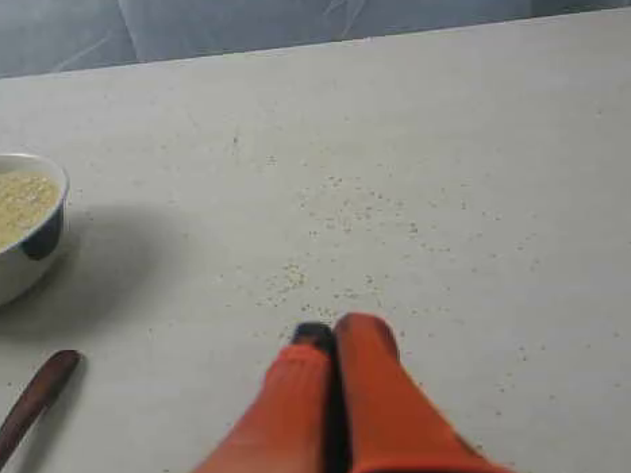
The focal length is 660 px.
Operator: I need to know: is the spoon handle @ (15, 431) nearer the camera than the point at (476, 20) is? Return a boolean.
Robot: True
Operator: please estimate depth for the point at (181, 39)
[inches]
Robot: 30.8 in.
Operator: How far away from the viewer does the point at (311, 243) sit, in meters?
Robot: 0.419 m.
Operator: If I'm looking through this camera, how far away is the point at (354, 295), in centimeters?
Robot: 38.0 cm.
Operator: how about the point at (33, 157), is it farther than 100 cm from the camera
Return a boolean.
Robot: False
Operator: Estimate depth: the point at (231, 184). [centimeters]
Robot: 48.1 cm.
